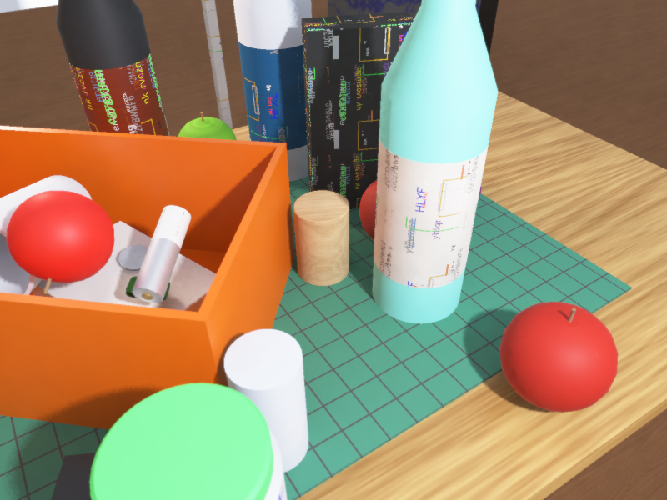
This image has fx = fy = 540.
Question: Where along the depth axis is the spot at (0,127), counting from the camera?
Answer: 469 millimeters

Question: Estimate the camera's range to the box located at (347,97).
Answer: 496 millimeters

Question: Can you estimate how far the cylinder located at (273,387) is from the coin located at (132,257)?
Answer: 199 millimeters

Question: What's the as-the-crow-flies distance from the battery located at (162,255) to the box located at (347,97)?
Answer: 230 millimeters

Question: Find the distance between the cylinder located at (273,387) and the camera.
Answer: 293 millimeters

